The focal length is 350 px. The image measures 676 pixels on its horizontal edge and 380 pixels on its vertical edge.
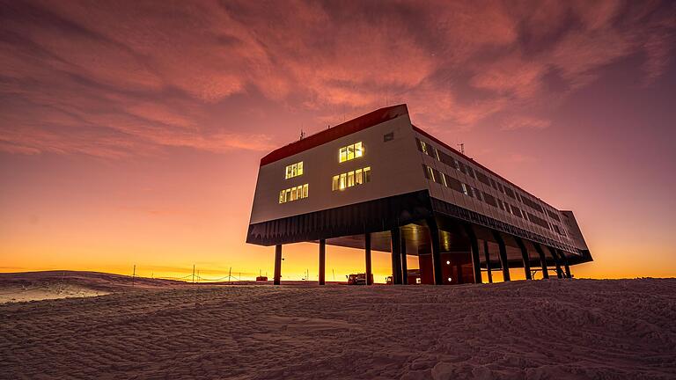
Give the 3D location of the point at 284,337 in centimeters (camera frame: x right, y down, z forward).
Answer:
(-151, 417, 989)

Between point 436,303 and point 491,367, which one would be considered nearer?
point 491,367

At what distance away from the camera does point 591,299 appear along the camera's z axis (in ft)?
39.6

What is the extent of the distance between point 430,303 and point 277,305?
6379 mm

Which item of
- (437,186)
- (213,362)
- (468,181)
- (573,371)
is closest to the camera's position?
(573,371)

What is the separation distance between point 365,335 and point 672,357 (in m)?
6.33

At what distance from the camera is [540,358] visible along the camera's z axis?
6969 mm

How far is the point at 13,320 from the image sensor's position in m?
13.7

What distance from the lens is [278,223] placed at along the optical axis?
118ft

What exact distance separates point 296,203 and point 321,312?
22451 mm

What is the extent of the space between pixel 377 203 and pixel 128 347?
70.9 ft

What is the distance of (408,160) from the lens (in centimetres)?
2812

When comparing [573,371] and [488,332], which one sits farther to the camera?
[488,332]

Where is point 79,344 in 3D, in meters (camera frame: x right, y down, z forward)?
(-7.51, 4.49, 10.16)

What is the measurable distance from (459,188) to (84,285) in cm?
3340

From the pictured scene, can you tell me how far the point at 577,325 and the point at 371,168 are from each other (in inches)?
850

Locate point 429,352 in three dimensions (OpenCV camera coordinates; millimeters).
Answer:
(1978, 3525, 7586)

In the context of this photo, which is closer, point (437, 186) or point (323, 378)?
point (323, 378)

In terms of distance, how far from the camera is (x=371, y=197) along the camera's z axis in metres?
29.4

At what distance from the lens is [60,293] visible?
81.6 ft

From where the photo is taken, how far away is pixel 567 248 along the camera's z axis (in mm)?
54750

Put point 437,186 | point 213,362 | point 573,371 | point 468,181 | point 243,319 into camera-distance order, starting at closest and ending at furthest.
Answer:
point 573,371 < point 213,362 < point 243,319 < point 437,186 < point 468,181

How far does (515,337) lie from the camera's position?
8547mm
